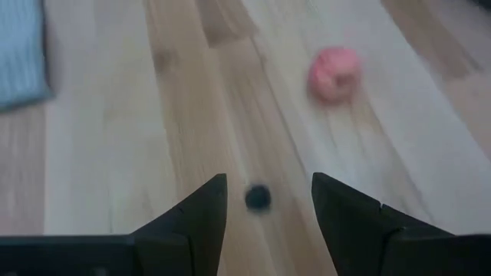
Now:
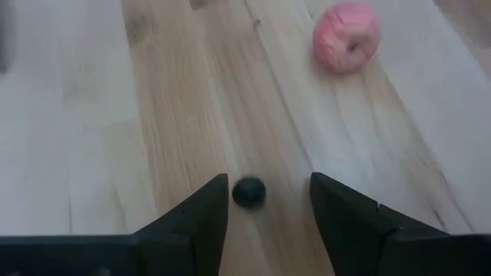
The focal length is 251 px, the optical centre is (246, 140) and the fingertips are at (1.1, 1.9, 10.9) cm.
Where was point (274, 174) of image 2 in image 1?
[277, 181]
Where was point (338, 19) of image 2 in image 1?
[327, 60]
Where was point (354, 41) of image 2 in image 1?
[341, 78]
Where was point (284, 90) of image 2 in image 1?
[285, 115]
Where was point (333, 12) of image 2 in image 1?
[324, 54]
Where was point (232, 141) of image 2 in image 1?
[242, 153]
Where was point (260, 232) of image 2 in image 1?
[266, 232]
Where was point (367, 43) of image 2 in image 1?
[351, 79]
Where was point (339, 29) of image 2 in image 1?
[328, 68]
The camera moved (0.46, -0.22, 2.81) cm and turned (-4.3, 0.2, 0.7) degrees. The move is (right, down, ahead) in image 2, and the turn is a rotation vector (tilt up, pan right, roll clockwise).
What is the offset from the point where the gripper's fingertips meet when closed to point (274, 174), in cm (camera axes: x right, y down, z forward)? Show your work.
Match in image 1: (277, 181)
Lens distortion: small, but the shift is too small to rely on once the turn is undone
Depth ≈ 11.9 cm
Right of the camera = (x - centre x) · depth / focal length = (274 - 246) · 11.9 / 251 = 1.3 cm
Down from the camera = (y - centre y) · depth / focal length = (174 - 140) · 11.9 / 251 = 1.6 cm
From the fingertips = (right, down, depth) - fingertips = (1.3, 1.6, 11.9) - (1.1, 1.9, 10.9) = (0.2, -0.3, 1.0) cm
Would the fingertips close on that exact spot? maybe
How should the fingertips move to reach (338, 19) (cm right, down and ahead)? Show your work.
Match in image 1: (327, 60)
Lens distortion: small
Without the rotation = (327, 60) rotated by (4.3, -0.2, -0.7) degrees = (327, 38)
Parallax in y = 38 - 19 = 19 px
Pixels from centre = 38 - 140 = -102 px
Depth = (focal length · move down - pixels from centre · move ahead) / parallax = (251 · (-0.22) - (-102) · 2.81) / 19 = (-55.22 - (-286.62)) / 19 = 231.4 / 19 = 12.2 cm
Right of the camera = (x - centre x) · depth / focal length = (338 - 246) · 12.2 / 251 = 4.5 cm
Down from the camera = (y - centre y) · depth / focal length = (19 - 140) · 12.2 / 251 = -5.9 cm
From the fingertips = (right, down, depth) - fingertips = (4.5, -5.9, 12.2) - (1.1, 1.9, 10.9) = (3.4, -7.8, 1.3) cm
Would the fingertips close on that exact spot? no
